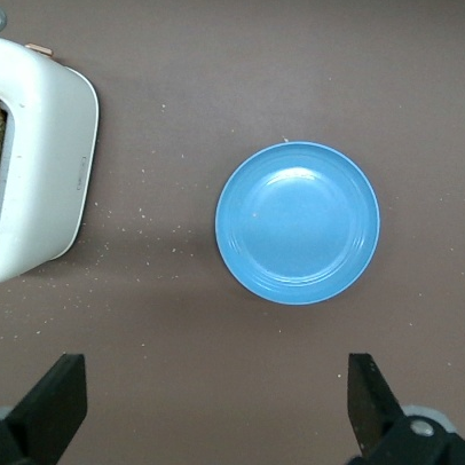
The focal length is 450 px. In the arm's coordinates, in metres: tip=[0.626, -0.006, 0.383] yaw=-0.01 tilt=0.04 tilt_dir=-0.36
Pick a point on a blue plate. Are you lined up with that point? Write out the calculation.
Blue plate: at (297, 221)
Spot straight below the gripper: (228, 215)
Gap right in the picture ~ 0.085 m
Gap up in the picture ~ -0.010 m
Picture right, in the arm's axes = (cos(yaw), sin(yaw)) = (cos(-0.01), sin(-0.01)) = (1.000, -0.010)
Picture up, in the arm's axes = (-sin(yaw), cos(yaw)) = (0.010, 1.000)
Move = gap right * picture right + gap up * picture up = 0.085 * (1.000, -0.010) + (-0.010) * (0.010, 1.000) = (0.085, -0.011) m
New position = tip + move = (0.626, -0.006) + (0.085, -0.011) = (0.711, -0.017) m
Distance to move = sqrt(0.085**2 + (-0.011)**2) = 0.086 m
Lined up (within 0.02 m)? 0.086 >= 0.02, so no
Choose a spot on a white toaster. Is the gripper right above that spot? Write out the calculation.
White toaster: at (48, 101)
Spot straight below the gripper: (228, 215)
Gap right in the picture ~ -0.155 m
Gap up in the picture ~ 0.125 m
Picture right, in the arm's axes = (cos(yaw), sin(yaw)) = (cos(-0.01), sin(-0.01)) = (1.000, -0.010)
Picture up, in the arm's axes = (-sin(yaw), cos(yaw)) = (0.010, 1.000)
Move = gap right * picture right + gap up * picture up = -0.155 * (1.000, -0.010) + 0.125 * (0.010, 1.000) = (-0.154, 0.127) m
New position = tip + move = (0.626, -0.006) + (-0.154, 0.127) = (0.472, 0.121) m
Distance to move = sqrt((-0.154)**2 + 0.127**2) = 0.200 m
Lined up (within 0.02 m)? 0.200 >= 0.02, so no
